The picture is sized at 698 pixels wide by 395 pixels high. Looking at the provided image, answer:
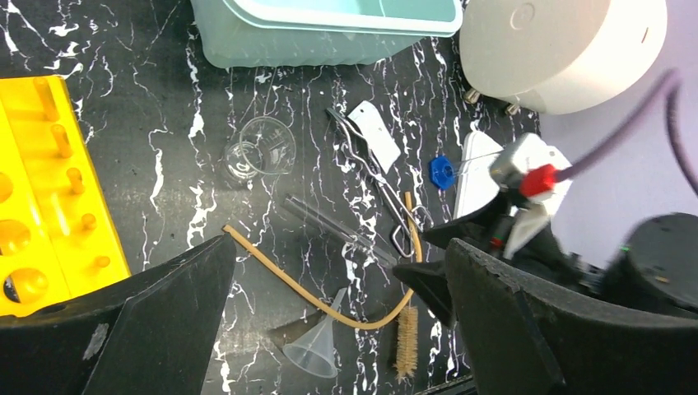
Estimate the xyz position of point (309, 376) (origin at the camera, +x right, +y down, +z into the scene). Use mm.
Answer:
(-38, 205, 413)

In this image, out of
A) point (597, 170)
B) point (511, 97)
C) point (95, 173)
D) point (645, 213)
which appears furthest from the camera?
point (597, 170)

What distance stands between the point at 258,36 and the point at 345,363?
0.378m

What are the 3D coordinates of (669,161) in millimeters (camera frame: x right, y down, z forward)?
(584, -70, 627)

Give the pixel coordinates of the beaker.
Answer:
(273,150)

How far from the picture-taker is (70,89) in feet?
1.039

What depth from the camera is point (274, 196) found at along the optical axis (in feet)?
1.360

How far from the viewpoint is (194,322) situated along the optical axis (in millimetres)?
112

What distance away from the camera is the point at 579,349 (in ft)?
0.210

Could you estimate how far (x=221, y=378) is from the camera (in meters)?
0.358

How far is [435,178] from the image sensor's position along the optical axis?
0.565 meters

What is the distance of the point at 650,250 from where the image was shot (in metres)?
0.191

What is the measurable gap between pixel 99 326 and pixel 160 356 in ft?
0.091

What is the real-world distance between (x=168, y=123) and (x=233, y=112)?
0.070 meters

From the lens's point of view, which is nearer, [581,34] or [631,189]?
[581,34]

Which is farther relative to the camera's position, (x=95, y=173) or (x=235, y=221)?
(x=235, y=221)

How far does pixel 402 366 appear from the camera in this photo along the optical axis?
0.466 metres

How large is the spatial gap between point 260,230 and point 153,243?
108 mm
